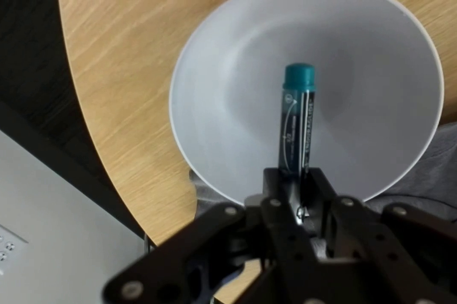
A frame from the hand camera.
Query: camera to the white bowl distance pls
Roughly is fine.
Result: 0.23 metres
